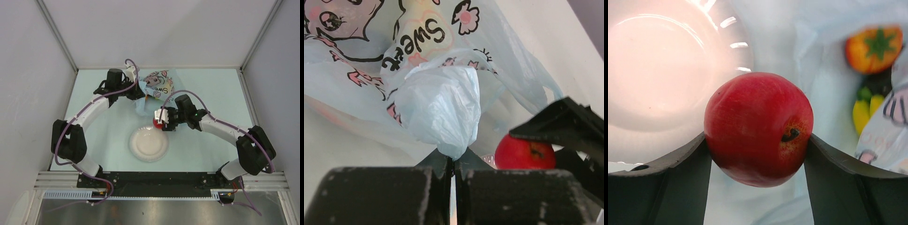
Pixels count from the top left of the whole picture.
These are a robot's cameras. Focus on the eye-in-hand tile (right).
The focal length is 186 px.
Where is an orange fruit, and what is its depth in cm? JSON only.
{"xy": [873, 49], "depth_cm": 28.2}
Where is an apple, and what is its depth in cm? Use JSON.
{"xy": [758, 129], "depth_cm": 9.8}
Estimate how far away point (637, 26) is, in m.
0.20
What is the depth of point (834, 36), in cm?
30.9
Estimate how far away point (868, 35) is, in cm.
28.4
